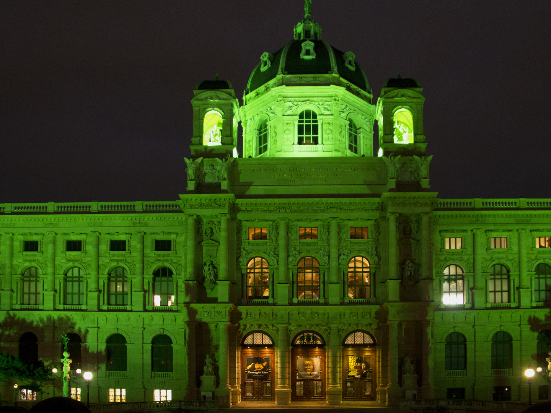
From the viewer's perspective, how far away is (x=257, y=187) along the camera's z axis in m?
55.5

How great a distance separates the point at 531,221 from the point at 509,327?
8.81 m

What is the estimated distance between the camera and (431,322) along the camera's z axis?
51.8 metres

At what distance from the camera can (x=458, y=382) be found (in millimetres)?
53543

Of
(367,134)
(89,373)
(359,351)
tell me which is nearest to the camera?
(89,373)

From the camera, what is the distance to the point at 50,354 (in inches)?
2204

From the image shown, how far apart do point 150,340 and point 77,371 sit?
8.44 m

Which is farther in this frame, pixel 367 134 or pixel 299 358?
pixel 367 134

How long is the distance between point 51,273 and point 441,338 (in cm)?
3204

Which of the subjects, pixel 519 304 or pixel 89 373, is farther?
pixel 519 304

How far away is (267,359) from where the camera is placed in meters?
53.5

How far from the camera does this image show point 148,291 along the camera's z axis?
5620 cm

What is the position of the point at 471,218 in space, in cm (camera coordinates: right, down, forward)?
(1600, 95, 5553)

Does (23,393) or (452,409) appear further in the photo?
(23,393)

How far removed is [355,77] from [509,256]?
21760mm

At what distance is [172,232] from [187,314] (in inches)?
299

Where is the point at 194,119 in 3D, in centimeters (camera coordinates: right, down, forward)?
(-655, -705, 5574)

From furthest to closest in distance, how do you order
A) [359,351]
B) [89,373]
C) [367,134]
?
[367,134], [359,351], [89,373]

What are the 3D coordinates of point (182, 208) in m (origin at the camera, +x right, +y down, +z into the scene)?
(-7.54, 0.17, 56.06)

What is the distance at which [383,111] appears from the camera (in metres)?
55.2

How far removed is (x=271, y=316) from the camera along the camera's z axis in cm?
5316

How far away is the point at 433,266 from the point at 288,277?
1187cm

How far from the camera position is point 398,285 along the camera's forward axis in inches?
2026
